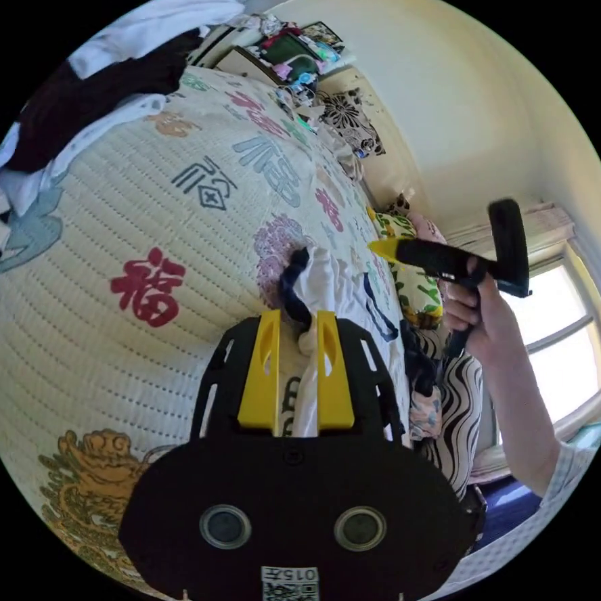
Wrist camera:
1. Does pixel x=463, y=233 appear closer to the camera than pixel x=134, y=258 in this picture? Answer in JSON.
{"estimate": false}
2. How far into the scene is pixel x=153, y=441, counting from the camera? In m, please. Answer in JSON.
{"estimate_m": 0.09}
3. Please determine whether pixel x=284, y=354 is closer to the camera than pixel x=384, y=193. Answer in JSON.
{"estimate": true}
